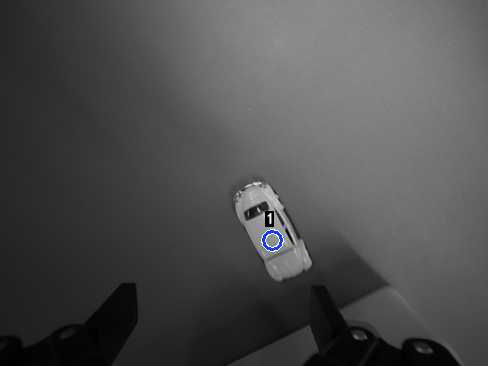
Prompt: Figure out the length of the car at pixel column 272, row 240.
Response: About 0.108m.

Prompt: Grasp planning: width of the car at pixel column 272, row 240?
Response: About 0.045m.

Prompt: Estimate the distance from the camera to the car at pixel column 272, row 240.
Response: About 0.291m.

